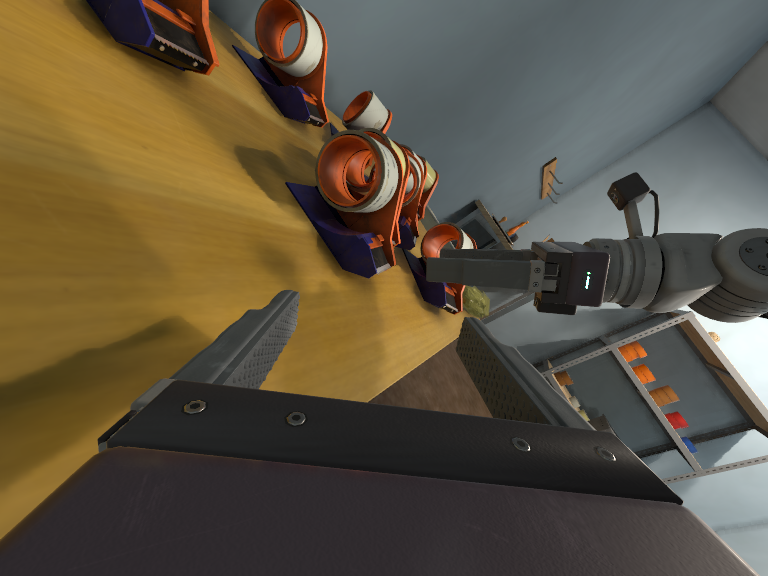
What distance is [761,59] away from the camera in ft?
5.946

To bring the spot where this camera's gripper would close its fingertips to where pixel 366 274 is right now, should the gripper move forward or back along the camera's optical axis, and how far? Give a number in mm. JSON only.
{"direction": "forward", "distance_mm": 151}

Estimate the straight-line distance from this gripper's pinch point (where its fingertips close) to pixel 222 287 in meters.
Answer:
0.111

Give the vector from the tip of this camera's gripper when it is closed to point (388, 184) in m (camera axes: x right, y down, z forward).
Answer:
(0.007, -0.135, 0.145)

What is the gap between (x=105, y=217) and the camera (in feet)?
0.543

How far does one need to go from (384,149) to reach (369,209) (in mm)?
66

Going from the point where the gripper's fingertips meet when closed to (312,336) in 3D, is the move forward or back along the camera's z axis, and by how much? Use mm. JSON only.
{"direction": "forward", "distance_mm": 62}

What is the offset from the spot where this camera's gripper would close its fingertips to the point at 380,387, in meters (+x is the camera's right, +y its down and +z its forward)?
(-0.001, 0.073, 0.099)

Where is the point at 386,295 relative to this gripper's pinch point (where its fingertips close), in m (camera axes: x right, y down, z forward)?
(0.006, -0.011, 0.220)

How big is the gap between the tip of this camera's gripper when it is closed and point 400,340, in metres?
0.189

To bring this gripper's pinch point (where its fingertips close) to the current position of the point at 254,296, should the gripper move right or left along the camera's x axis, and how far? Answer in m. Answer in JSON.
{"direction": "left", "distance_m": 0.093}

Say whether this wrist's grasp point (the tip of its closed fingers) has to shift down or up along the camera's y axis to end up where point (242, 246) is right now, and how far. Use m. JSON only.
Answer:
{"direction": "up", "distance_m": 0.054}

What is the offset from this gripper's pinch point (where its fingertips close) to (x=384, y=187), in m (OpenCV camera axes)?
(0.003, -0.130, 0.137)

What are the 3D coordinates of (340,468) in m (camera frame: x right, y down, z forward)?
(-0.008, 0.033, 0.054)

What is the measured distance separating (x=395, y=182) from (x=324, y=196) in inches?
3.30

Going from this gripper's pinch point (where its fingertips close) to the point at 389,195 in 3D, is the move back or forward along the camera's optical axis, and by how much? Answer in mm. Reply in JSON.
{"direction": "forward", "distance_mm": 165}

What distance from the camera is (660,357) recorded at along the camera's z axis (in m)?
2.460

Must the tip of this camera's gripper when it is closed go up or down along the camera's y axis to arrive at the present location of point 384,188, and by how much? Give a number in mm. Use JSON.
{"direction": "up", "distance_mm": 129}

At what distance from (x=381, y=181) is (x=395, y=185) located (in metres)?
0.042

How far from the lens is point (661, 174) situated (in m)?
2.436
